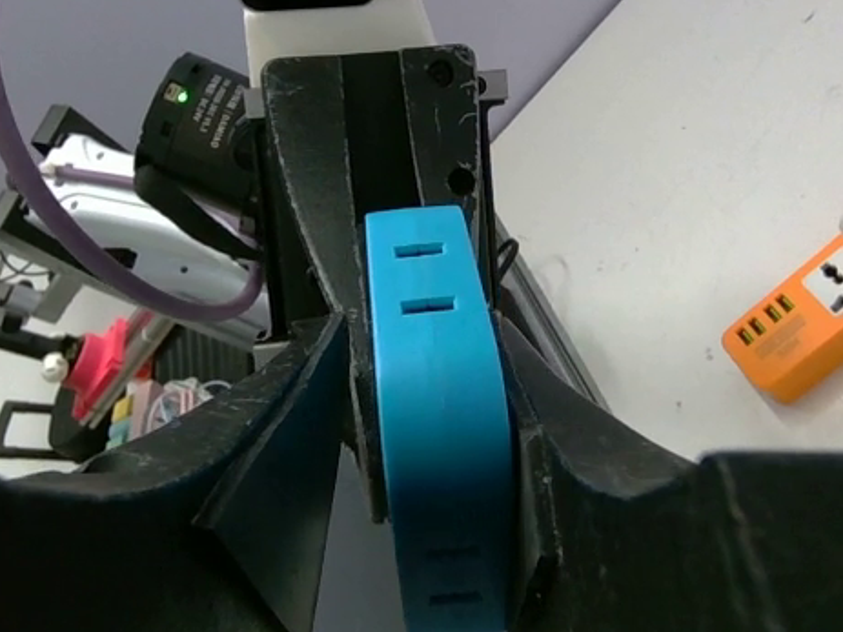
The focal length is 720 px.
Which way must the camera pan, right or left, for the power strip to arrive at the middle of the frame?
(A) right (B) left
(A)

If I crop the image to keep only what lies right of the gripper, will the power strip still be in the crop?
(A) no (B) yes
(B)

